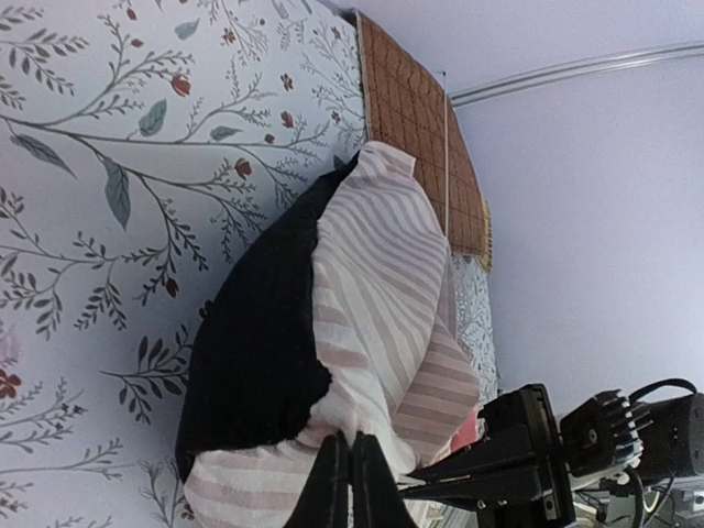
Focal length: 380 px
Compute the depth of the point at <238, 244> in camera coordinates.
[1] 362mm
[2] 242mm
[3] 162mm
[2]
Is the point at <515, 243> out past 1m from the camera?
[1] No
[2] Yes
[1]
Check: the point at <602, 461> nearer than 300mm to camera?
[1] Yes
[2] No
[1]
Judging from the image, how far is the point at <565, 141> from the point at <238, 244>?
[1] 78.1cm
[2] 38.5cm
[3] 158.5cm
[1]
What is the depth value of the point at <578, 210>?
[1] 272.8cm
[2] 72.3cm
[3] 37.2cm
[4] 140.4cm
[2]
